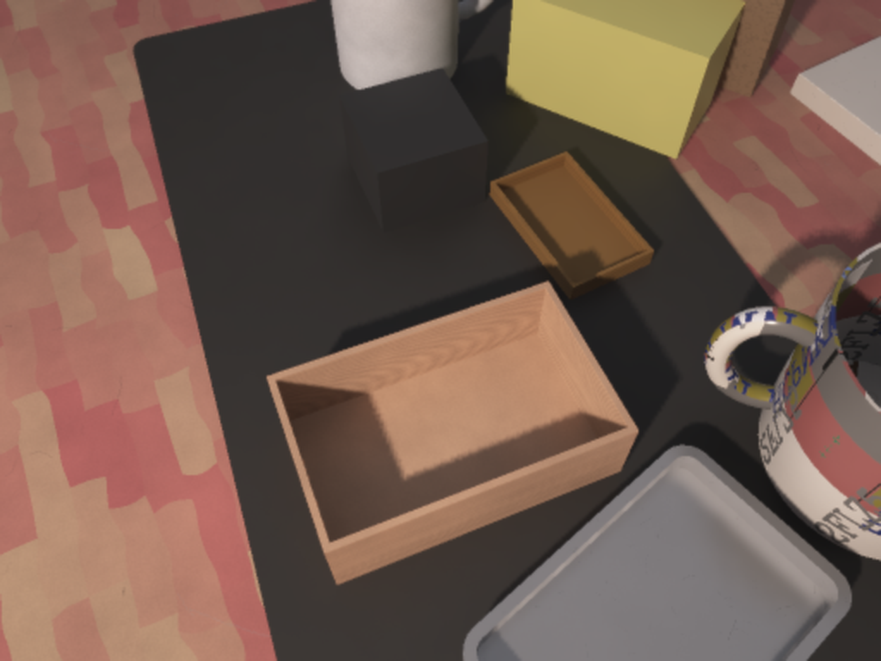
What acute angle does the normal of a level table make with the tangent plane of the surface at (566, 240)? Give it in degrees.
90°

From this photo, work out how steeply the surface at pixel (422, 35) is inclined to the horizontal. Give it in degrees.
90°

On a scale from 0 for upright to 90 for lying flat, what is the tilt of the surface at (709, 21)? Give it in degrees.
90°

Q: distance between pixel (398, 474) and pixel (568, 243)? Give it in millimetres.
144 mm

